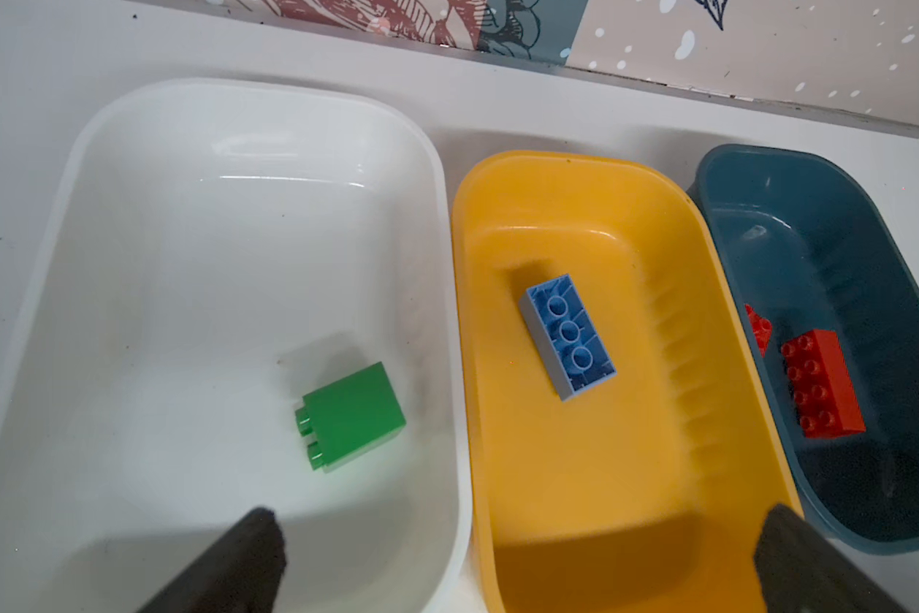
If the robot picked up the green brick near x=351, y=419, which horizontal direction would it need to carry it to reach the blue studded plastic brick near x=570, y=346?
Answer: right
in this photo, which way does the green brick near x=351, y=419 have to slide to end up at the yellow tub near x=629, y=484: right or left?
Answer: right
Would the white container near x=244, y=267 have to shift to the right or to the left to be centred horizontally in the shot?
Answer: right
